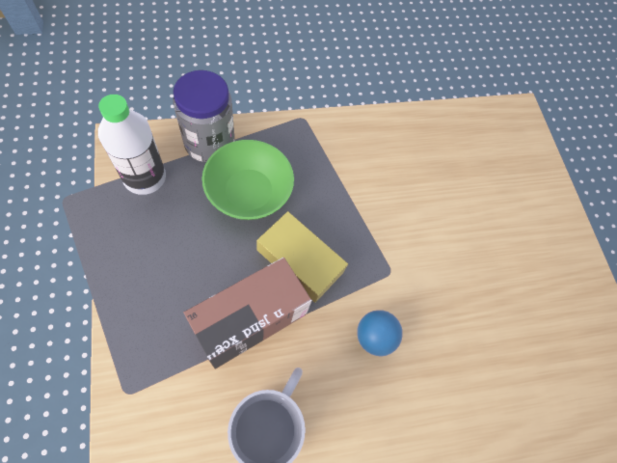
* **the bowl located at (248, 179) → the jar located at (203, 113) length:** 12.7cm.
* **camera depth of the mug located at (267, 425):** 54.5cm.
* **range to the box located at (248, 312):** 52.4cm.
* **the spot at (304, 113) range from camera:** 73.7cm.
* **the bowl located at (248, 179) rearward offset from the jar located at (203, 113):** 9.5cm.
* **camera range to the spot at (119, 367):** 55.7cm.
